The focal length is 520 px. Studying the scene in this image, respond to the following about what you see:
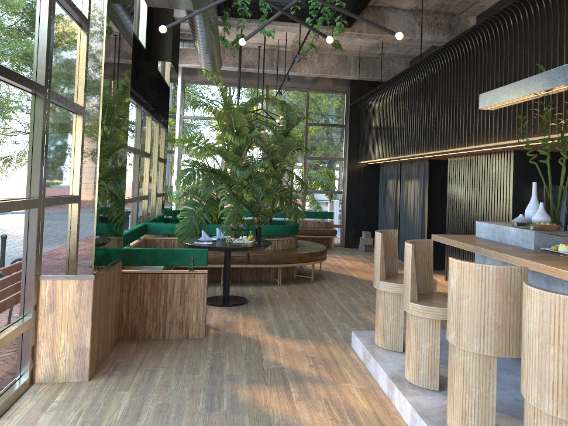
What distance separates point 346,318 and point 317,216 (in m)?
6.47

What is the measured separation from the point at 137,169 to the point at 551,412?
6.81 m

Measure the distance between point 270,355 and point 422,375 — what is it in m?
1.53

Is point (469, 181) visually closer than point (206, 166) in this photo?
Yes

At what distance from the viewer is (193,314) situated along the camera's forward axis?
516cm

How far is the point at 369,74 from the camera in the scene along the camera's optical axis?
11.6 meters

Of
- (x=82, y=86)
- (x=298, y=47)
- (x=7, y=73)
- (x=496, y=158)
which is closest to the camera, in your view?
(x=7, y=73)

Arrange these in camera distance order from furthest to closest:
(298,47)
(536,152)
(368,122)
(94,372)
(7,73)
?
1. (368,122)
2. (298,47)
3. (536,152)
4. (94,372)
5. (7,73)

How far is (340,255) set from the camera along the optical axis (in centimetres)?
1111

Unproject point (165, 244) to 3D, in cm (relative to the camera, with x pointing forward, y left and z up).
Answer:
(794, 173, -45)

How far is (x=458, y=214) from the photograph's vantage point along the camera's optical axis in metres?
7.94

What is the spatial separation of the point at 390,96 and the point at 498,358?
260 inches

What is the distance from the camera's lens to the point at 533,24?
5.05 meters

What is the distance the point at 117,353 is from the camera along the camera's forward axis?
474cm

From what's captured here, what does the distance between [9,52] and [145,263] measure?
2.32 metres

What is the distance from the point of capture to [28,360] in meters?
3.99

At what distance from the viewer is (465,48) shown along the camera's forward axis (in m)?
6.54

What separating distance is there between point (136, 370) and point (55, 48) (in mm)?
2544

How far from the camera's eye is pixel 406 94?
8950 millimetres

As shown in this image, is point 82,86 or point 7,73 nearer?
point 7,73

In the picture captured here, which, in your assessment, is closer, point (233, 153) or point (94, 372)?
point (94, 372)

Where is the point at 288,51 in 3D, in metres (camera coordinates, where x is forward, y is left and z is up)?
(11.37, -0.08, 3.59)

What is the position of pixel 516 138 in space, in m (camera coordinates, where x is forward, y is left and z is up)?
(5.32, -2.49, 0.79)
